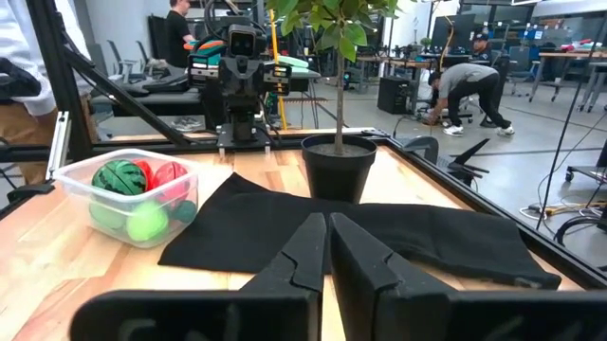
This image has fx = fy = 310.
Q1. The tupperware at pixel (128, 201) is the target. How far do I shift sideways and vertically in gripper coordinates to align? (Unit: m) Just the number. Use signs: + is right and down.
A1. [-0.212, 0.100]

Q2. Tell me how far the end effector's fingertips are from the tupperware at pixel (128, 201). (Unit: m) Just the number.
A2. 0.323

